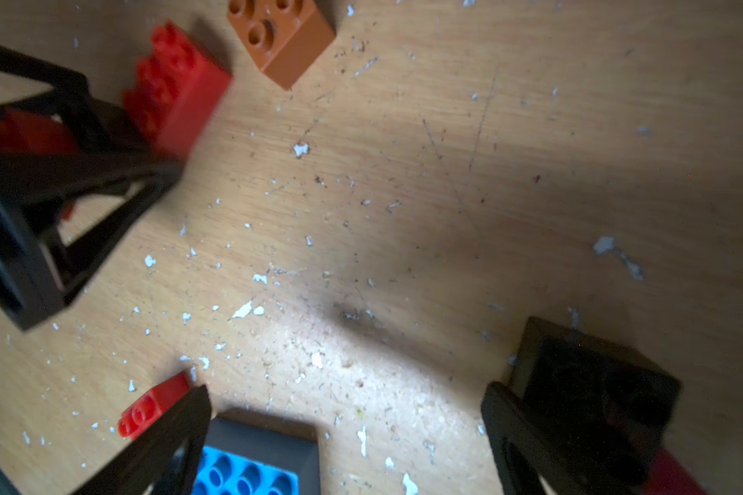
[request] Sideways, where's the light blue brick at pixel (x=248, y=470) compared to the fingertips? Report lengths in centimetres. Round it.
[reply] 4 cm left.
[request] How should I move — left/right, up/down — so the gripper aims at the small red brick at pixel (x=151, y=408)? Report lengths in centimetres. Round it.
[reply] 10 cm left; 5 cm down.
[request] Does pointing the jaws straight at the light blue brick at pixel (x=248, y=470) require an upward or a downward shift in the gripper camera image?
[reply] Down.
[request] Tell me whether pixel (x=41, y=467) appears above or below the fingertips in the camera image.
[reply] Below.
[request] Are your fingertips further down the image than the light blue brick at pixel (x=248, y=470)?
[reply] No.
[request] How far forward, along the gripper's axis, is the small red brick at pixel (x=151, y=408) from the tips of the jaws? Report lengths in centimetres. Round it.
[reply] 3 cm.
